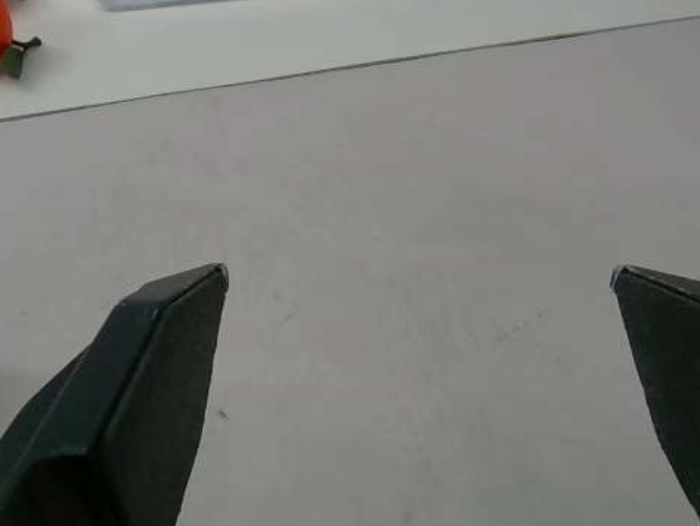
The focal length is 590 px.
Distance from camera: which is greater, pixel (281, 424) or pixel (462, 198)?
Pixel (462, 198).
Note to self: check how much farther pixel (411, 96) is from the camera than pixel (235, 522).
14.1 centimeters.
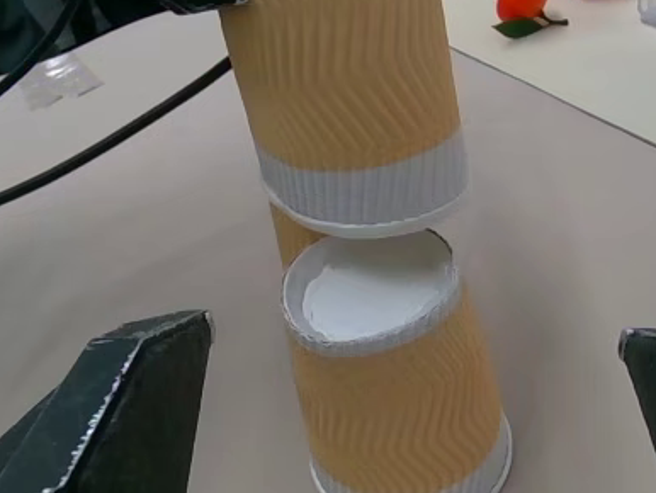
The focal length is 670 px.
Distance from camera: which is greater, pixel (578, 109) or pixel (405, 94)?
Pixel (578, 109).
